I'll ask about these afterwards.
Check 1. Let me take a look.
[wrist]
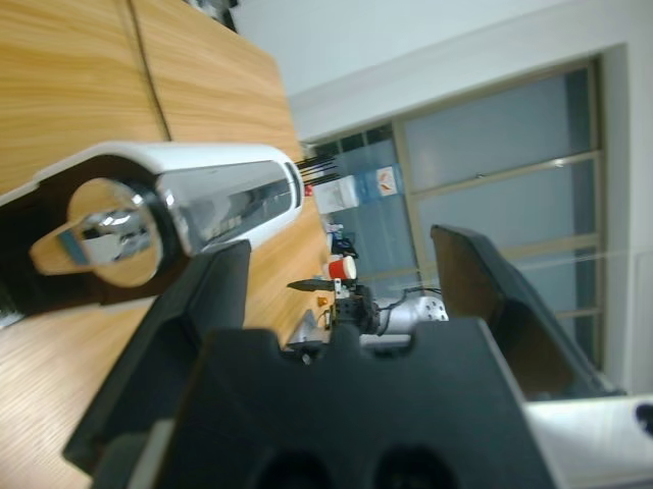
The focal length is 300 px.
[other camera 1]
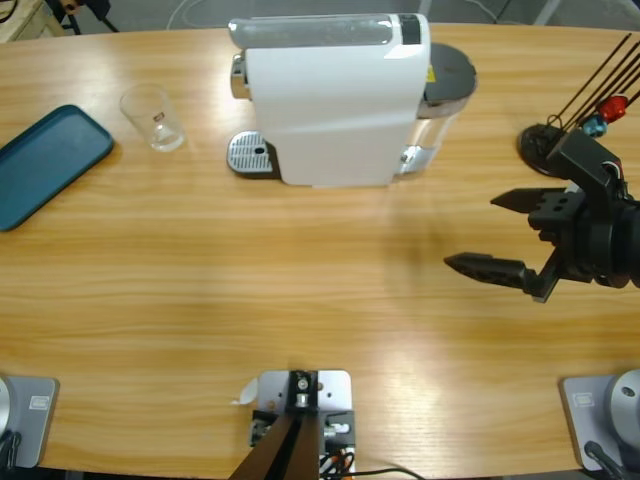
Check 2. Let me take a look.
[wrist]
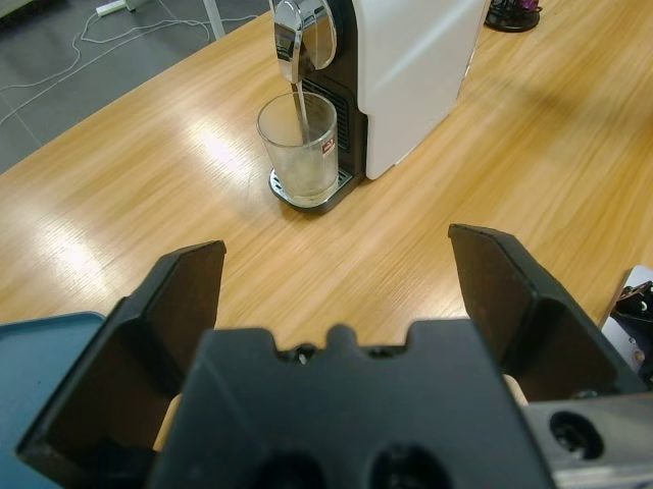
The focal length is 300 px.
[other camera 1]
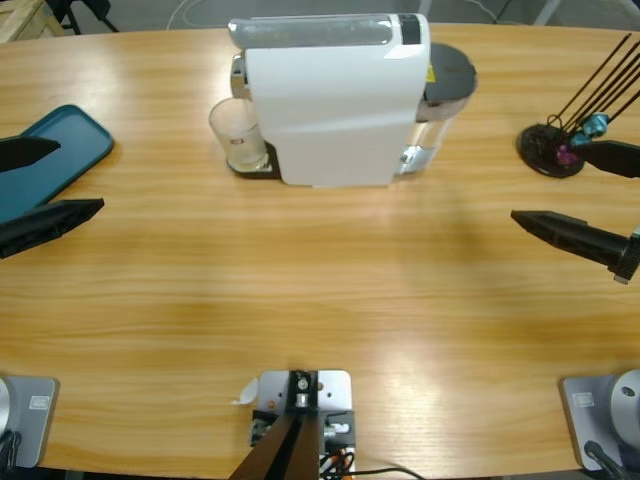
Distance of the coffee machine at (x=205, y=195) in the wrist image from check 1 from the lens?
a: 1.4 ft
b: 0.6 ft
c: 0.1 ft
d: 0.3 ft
b
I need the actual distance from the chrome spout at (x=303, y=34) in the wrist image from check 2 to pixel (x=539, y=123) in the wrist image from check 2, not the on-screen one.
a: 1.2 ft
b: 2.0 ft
a
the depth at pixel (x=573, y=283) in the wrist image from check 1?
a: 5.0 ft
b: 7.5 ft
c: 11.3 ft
b
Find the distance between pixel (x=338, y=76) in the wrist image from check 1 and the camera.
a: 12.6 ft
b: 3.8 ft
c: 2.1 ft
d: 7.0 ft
d
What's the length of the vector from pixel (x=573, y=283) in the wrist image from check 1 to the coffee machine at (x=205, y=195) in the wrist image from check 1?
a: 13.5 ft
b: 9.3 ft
b
